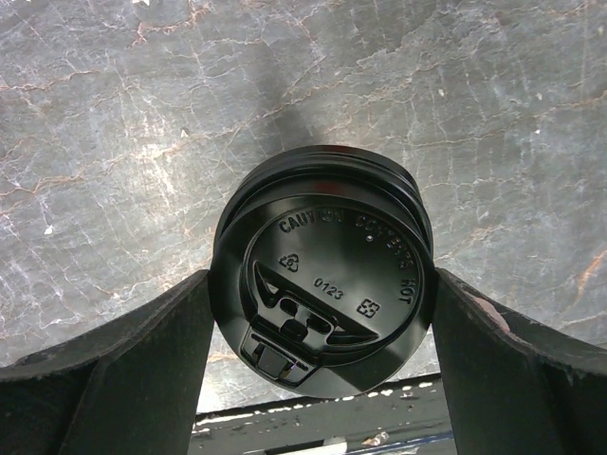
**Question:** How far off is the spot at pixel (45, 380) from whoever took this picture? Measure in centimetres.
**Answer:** Looks like 6.0 centimetres.

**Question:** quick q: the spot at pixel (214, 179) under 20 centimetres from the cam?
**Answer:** no

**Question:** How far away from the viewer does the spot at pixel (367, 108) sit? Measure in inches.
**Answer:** It's 10.4 inches away.

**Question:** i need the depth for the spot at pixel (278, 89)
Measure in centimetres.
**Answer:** I'd estimate 25.5 centimetres.

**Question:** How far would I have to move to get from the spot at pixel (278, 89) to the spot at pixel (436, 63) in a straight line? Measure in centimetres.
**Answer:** About 10.4 centimetres.

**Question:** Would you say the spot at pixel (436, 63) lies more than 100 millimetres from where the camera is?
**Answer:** yes

